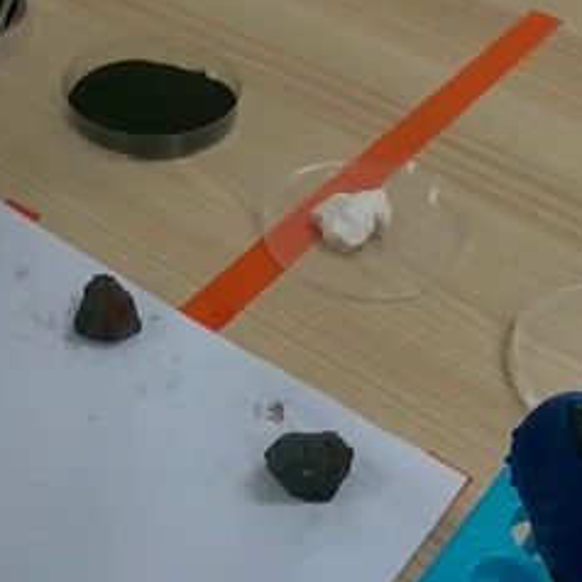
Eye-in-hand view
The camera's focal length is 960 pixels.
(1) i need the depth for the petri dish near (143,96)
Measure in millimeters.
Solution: approx. 481 millimeters
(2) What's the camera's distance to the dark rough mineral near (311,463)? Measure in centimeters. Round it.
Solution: approx. 33 centimeters
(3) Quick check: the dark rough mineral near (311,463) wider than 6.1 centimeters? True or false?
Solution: false
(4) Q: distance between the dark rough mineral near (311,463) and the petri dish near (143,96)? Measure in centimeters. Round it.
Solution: approx. 24 centimeters
